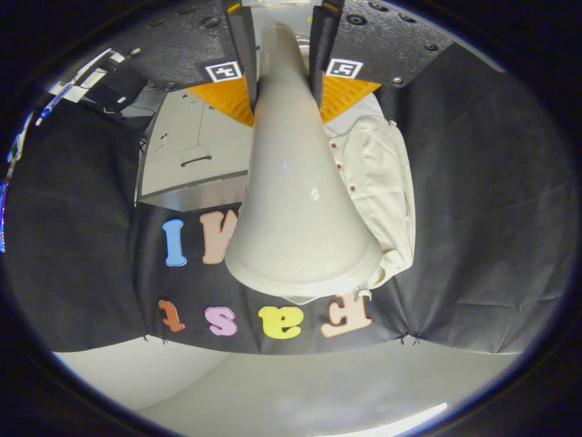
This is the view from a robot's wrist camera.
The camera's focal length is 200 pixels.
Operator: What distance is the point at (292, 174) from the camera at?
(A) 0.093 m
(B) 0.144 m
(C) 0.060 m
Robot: A
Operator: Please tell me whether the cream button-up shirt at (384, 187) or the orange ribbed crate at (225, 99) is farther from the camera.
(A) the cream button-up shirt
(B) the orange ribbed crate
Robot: A
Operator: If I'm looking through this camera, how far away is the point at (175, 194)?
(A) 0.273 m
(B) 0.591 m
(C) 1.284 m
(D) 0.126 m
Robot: B
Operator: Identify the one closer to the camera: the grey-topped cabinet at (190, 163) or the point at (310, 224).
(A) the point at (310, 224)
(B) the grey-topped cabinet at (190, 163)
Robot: A
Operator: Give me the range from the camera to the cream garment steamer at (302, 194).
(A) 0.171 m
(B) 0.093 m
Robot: B
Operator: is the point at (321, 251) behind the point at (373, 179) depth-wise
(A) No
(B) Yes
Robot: A
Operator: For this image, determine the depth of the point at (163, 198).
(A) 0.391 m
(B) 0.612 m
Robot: B
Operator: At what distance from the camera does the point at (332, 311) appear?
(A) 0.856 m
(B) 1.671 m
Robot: A
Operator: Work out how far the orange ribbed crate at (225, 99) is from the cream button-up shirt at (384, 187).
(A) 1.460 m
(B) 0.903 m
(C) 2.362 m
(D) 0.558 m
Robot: D
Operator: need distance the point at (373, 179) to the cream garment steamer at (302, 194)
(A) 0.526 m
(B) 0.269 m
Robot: A
